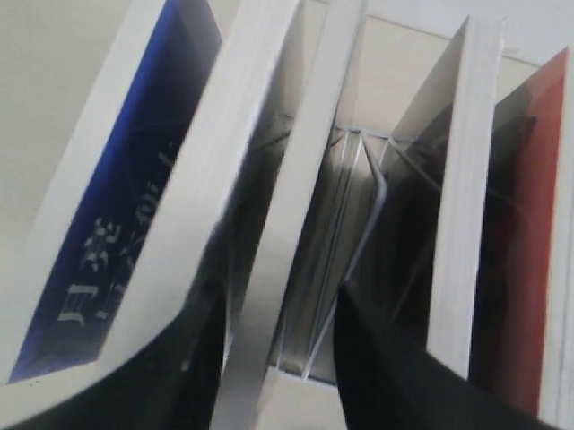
Point (137, 18) or point (420, 28), which one's closer?
point (137, 18)
For this image, determine the depth of point (480, 119). Answer in metres.
0.126
Compare point (46, 159) with point (99, 172): which one is closer to the camera?
point (99, 172)
